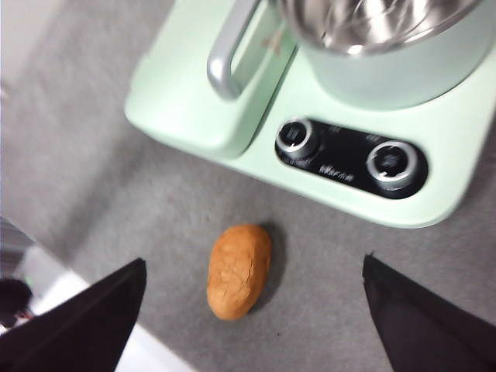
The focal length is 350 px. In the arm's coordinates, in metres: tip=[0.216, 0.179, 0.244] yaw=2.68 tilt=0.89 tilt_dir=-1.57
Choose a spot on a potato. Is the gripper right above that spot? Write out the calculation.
Potato: pixel (239, 271)
Spot straight below the gripper: (377, 308)
Gap right in the picture ≈ -0.108 m
Gap up in the picture ≈ 0.030 m
Picture right, in the arm's axes = (cos(yaw), sin(yaw)) = (cos(2.68), sin(2.68)) = (-0.895, 0.445)
Picture up, in the arm's axes = (-sin(yaw), cos(yaw)) = (-0.445, -0.895)
Move = gap right · picture right + gap up · picture up = -0.108 · (-0.895, 0.445) + 0.030 · (-0.445, -0.895) = (0.083, -0.075) m
New position = tip + move = (0.216, 0.179) + (0.083, -0.075) = (0.299, 0.104) m
Length of the move = √(0.083² + (-0.075)²) = 0.112 m
Lined up (within 0.02 m)? 0.112 ≥ 0.02, so no
